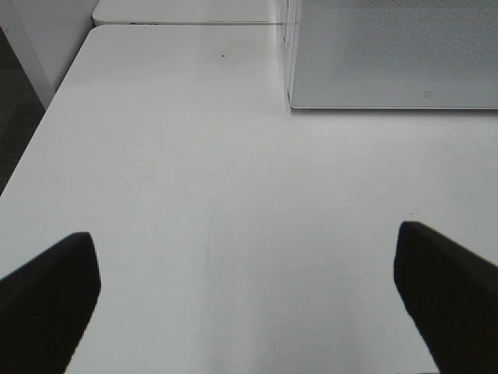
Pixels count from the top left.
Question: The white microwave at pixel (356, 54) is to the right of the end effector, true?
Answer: yes

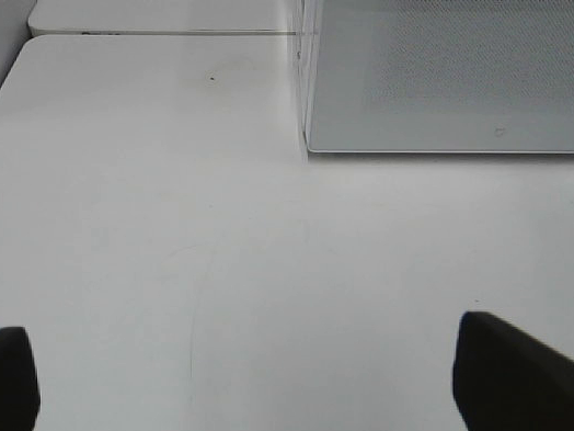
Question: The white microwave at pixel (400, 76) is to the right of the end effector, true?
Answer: yes

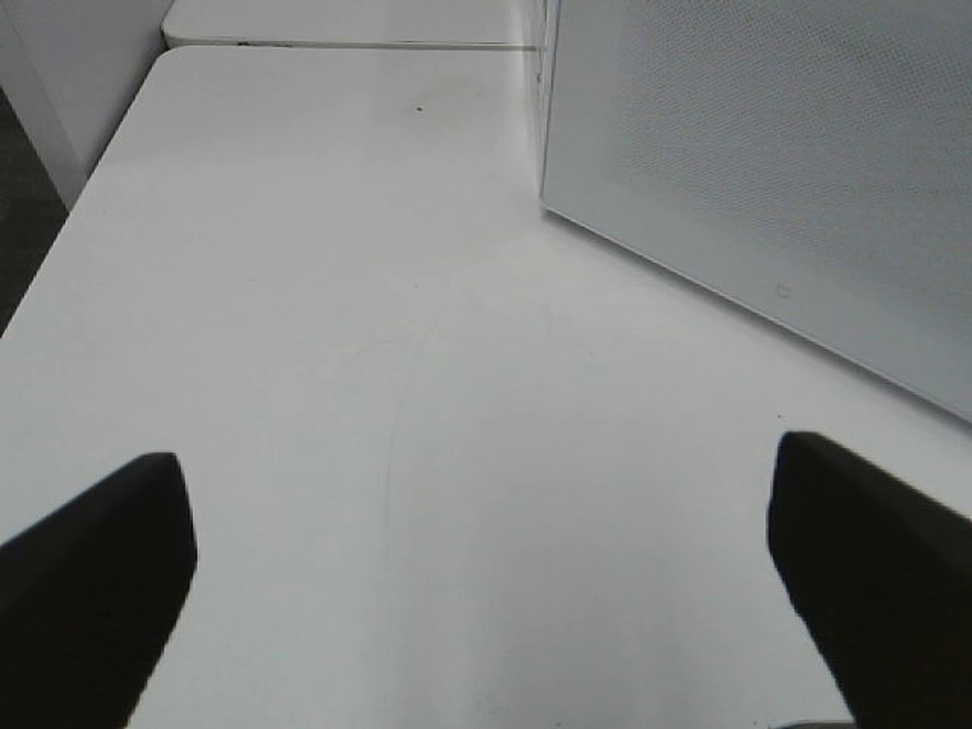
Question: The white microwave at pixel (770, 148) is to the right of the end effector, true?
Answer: yes

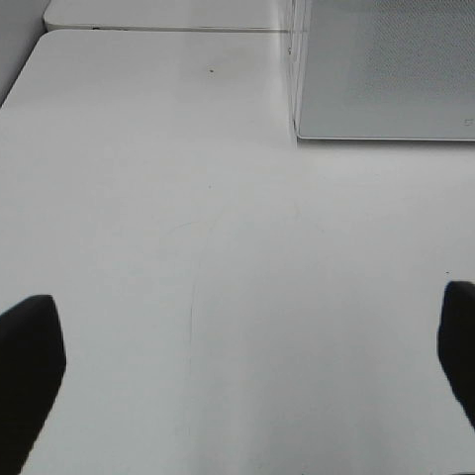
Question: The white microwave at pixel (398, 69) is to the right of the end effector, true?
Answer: yes

